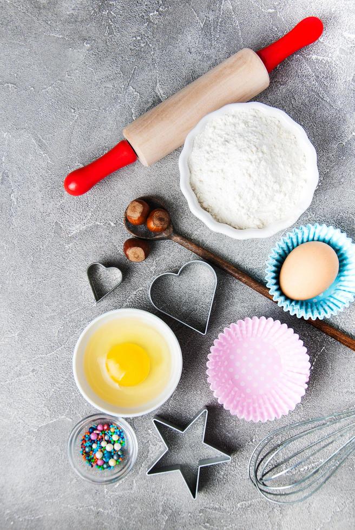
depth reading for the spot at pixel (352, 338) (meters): 0.47
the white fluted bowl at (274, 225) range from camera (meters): 0.43
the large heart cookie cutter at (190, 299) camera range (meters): 0.48
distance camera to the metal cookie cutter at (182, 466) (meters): 0.48
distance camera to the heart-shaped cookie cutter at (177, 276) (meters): 0.48
